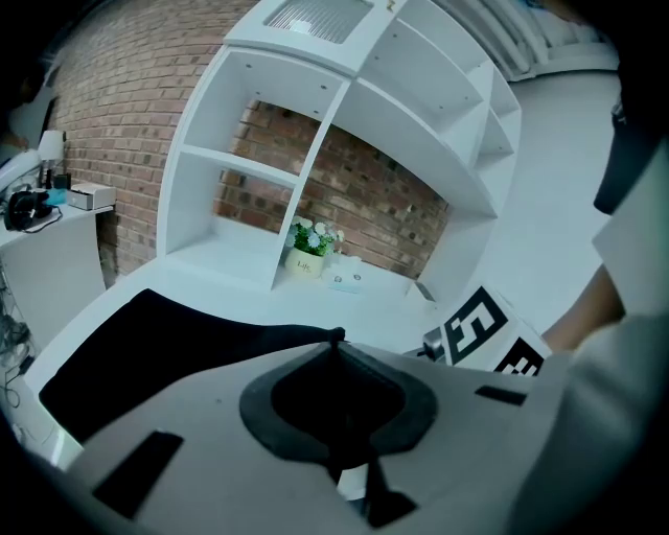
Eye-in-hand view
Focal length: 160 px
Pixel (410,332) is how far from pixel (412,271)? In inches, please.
19.1
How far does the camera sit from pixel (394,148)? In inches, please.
17.2
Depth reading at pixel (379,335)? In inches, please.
15.0
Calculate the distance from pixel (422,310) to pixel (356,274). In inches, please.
14.4
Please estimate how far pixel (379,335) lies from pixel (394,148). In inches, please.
23.0
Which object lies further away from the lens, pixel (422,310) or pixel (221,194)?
pixel (422,310)
